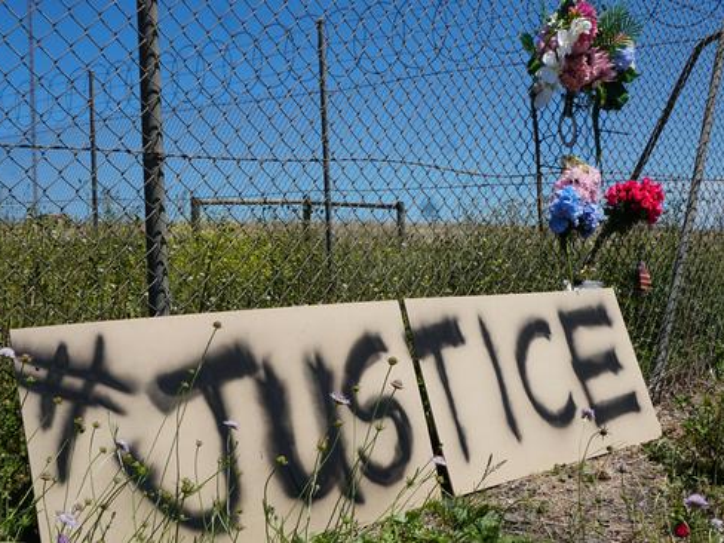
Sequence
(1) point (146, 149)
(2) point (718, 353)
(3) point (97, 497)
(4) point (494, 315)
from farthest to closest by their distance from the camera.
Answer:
(2) point (718, 353)
(4) point (494, 315)
(1) point (146, 149)
(3) point (97, 497)

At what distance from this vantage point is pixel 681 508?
2.91 metres

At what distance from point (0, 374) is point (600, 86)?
3.52 metres

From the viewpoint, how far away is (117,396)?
9.03 feet

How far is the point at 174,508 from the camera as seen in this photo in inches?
105

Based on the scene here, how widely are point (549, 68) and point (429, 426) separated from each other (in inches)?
86.2

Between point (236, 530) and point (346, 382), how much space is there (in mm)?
702

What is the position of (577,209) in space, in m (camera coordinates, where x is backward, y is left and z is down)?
(-4.77, -1.09, -0.31)

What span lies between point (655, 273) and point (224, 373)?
3.52 m

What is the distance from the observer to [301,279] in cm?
485

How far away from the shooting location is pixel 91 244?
407 cm

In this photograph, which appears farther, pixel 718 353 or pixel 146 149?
pixel 718 353

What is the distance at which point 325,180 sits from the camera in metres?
4.02

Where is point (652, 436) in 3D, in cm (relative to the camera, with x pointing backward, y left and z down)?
(-434, -133, 76)

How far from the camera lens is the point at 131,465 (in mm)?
2603

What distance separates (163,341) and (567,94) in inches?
118

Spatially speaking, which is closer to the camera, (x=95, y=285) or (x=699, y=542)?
(x=699, y=542)

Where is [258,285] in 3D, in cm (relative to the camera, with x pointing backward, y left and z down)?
(-467, 51, 7)

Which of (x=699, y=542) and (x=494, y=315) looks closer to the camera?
(x=699, y=542)

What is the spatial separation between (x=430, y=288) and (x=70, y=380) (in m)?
2.34

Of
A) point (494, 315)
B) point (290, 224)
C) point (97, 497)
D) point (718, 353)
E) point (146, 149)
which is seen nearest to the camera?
point (97, 497)

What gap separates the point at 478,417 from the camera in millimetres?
3615

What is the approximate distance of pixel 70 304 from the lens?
11.4ft
